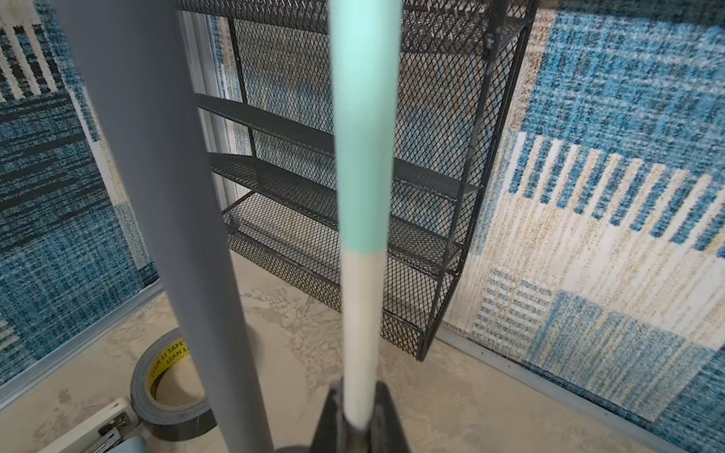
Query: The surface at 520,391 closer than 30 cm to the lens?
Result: no
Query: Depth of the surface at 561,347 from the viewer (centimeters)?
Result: It's 39.0 cm away.
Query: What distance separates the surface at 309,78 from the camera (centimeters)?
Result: The depth is 39.6 cm.
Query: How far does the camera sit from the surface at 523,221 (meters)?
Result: That's 0.347 m.
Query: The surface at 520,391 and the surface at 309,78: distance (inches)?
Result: The distance is about 16.5 in.
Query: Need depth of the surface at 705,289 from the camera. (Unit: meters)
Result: I'd say 0.294 m.
